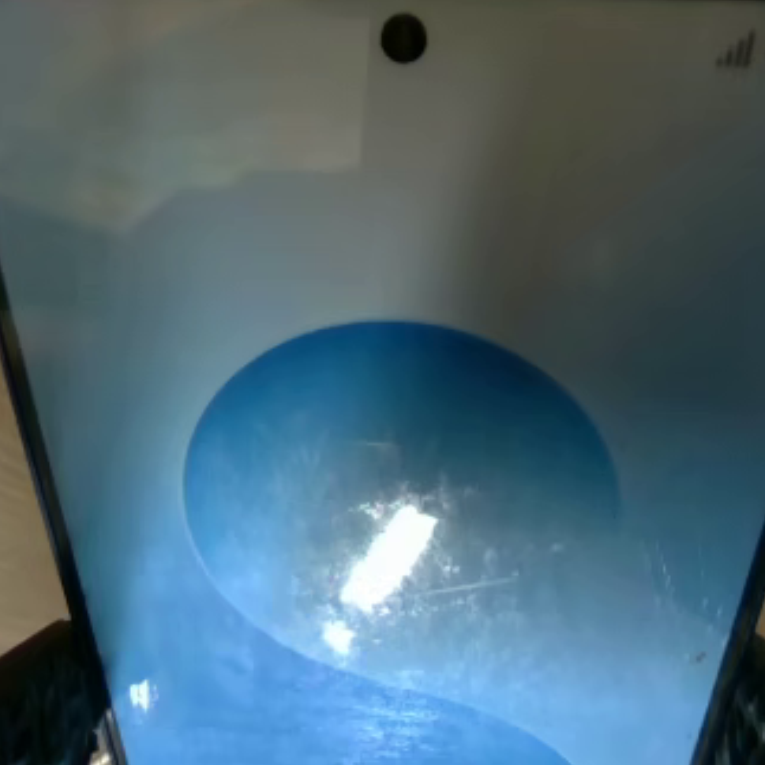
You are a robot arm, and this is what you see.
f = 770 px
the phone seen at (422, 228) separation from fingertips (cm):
5.5
